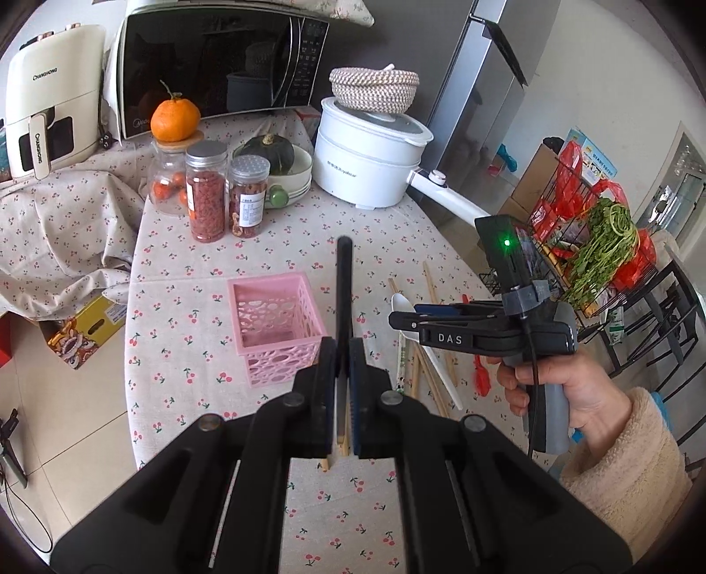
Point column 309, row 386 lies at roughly 3 in from the camera.
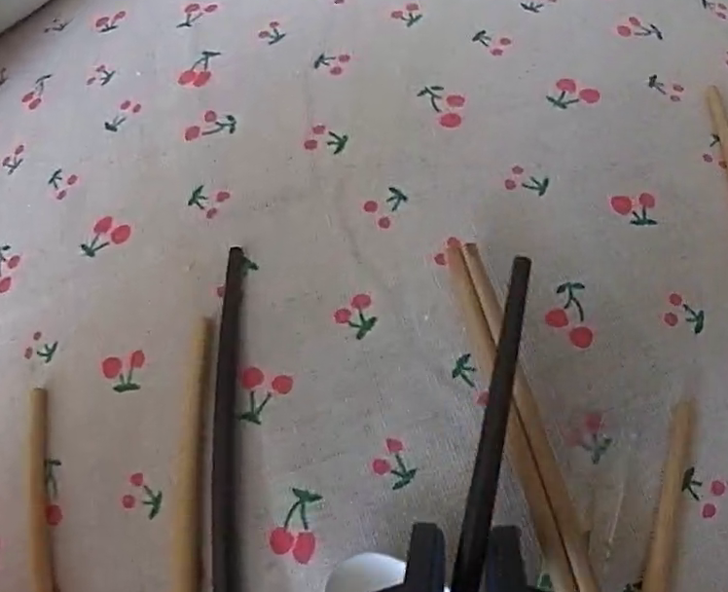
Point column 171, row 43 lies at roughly 8 in from the camera.
